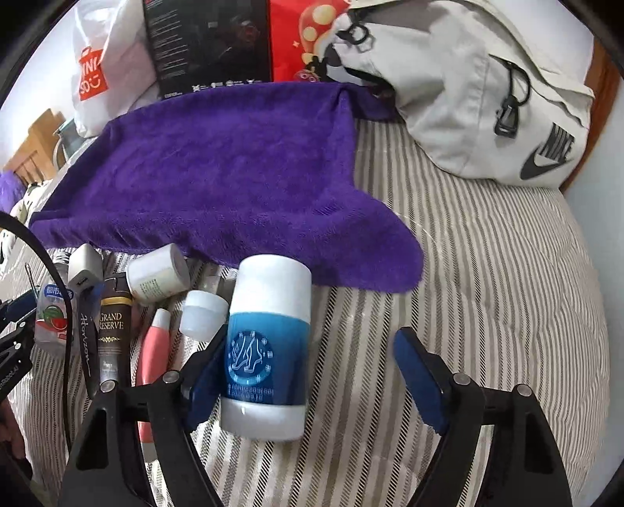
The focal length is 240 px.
* **farther from viewpoint the blue-and-white cylinder at x=269, y=351 vs the grey Nike backpack at x=487, y=109:** the grey Nike backpack
* **nearer of the pink tube at x=154, y=343 and pixel x=127, y=154:** the pink tube at x=154, y=343
* **more remote of pixel x=455, y=282 and the small white jar at x=203, y=312:** pixel x=455, y=282
* **farther from camera (pixel x=308, y=194 vs pixel x=163, y=290):** pixel x=308, y=194
* **distance between the grey Nike backpack at x=487, y=109 and the white bottle at x=155, y=279:** 253 mm
* **distance camera to the white bottle at x=155, y=279:** 106 mm
* **dist the pink tube at x=154, y=343 to the blue-and-white cylinder at x=269, y=351:** 70 mm
* **camera-to-pixel x=249, y=118 distance:** 221 mm
